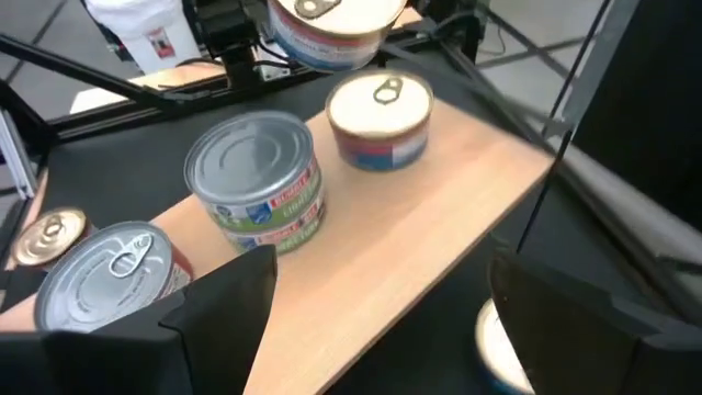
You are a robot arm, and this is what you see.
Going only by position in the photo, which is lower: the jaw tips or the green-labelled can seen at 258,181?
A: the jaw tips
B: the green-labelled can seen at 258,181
A
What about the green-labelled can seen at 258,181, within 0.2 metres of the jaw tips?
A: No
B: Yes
B
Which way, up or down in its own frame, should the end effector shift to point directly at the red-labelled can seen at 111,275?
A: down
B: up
A
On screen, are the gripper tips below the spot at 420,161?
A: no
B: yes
B
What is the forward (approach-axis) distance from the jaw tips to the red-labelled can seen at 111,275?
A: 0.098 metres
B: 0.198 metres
A
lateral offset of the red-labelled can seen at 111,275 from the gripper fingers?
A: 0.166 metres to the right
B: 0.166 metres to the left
B
